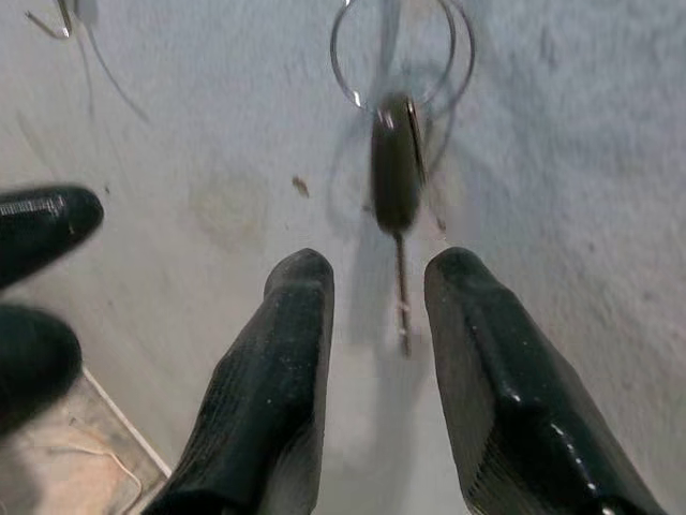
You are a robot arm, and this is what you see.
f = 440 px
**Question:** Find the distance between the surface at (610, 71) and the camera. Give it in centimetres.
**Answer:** Approx. 8.1 cm

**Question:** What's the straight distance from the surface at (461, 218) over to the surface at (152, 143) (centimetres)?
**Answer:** Approx. 18.1 cm

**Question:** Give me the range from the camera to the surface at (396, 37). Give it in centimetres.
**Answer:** Approx. 10.7 cm

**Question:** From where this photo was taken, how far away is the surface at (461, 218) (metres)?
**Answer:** Approx. 0.111 m

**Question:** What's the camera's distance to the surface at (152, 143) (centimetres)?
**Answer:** Approx. 22.7 cm

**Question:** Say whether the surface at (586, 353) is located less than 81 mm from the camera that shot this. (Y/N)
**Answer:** N

